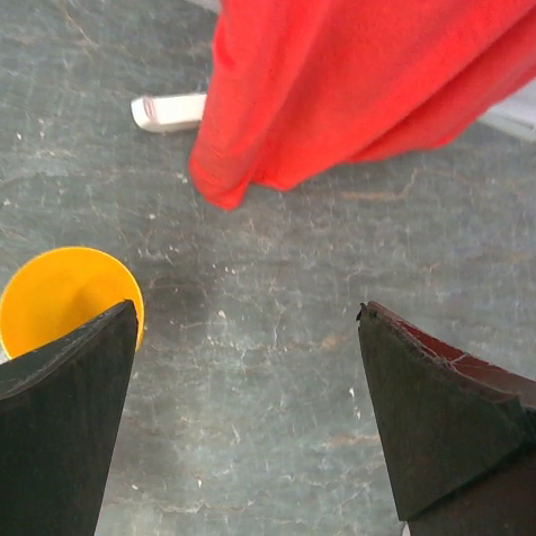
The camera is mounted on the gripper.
For the fingers to line up with the yellow cup at [68, 285], the hand should shift 13.3 cm left.
The separation between the fingertips and the white stand leg at [178, 113] measures 36.1 cm.
The gripper's remaining advance to be level with the red cloth at [325, 80] is 21.1 cm.
Measured along the approach axis, the fingertips are short of the yellow cup at [68, 285] by 11.2 cm.
